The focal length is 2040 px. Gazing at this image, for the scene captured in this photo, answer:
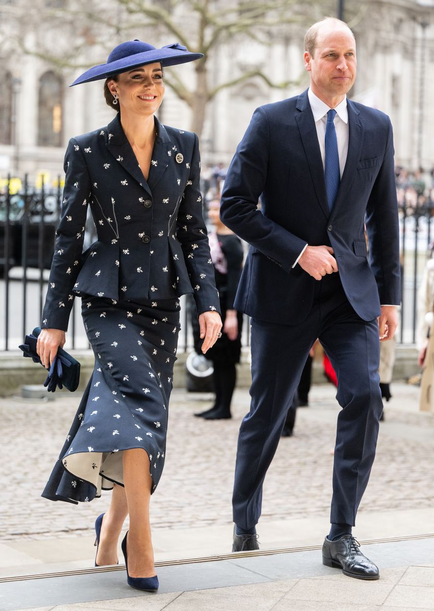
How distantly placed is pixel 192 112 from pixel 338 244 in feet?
156

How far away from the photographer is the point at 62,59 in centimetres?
5325

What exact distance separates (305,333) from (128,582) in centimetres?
149

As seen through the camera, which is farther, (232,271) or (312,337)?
(232,271)

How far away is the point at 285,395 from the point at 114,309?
3.57 ft

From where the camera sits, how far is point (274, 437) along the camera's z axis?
8000 mm

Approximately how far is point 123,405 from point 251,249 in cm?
165

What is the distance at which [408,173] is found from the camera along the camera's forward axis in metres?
69.5

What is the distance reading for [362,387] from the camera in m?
7.42

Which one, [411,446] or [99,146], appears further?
[411,446]

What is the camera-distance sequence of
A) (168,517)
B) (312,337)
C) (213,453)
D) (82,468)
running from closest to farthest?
(82,468) → (312,337) → (168,517) → (213,453)

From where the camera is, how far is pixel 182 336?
22.2m

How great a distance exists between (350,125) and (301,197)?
0.34m

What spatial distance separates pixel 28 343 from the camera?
24.0 feet

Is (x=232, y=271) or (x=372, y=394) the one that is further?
(x=232, y=271)

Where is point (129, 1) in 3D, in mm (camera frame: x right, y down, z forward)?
(-2080, -7206, 48219)

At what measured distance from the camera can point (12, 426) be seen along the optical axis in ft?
51.3

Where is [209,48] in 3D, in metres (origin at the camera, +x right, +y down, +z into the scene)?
(-0.19, -6.28, 49.66)

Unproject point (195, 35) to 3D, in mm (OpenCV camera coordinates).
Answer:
(-805, -10032, 75750)

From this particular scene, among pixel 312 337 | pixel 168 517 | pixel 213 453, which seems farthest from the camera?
pixel 213 453

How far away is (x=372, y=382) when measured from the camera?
746 centimetres

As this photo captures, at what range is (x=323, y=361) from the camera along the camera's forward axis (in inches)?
671

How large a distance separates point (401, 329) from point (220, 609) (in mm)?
15428
